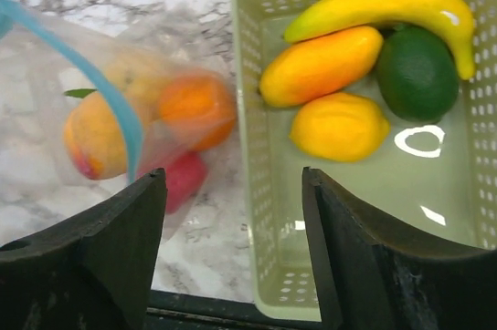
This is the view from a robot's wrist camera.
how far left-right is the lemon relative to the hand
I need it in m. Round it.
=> Right: 0.08 m.
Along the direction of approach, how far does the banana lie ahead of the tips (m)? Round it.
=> 0.19 m.
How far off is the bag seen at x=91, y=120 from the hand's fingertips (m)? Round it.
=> 0.19 m.
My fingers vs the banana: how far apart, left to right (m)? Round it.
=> Right: 0.12 m.
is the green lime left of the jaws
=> No.
